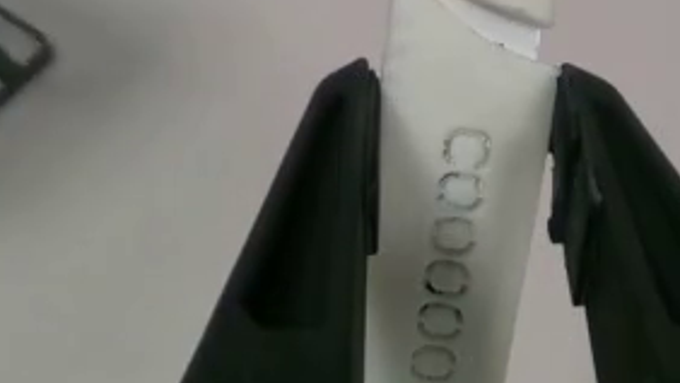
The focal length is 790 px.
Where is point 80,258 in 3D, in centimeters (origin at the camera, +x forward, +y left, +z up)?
(34.8, 10.9, -2.8)

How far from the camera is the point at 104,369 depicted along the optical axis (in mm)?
327

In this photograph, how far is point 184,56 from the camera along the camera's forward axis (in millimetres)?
385

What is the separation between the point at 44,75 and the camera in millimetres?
388

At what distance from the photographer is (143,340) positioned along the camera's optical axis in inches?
13.01

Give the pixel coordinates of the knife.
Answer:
(473,160)

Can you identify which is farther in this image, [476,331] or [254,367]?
[476,331]

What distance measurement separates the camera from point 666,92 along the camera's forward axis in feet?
1.15

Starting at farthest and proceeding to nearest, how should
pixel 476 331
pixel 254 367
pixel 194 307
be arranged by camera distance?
pixel 194 307 > pixel 476 331 > pixel 254 367

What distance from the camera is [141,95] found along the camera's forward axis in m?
0.38

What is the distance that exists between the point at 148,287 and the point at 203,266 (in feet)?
0.08

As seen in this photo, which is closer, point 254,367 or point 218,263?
point 254,367

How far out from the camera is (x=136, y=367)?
0.33 meters

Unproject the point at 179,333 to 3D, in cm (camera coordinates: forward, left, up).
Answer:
(33.0, 6.4, -5.7)

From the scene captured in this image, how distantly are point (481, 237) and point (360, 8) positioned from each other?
0.932 ft

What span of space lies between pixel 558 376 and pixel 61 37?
0.28 m

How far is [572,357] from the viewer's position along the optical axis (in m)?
0.31

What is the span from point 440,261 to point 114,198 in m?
0.26
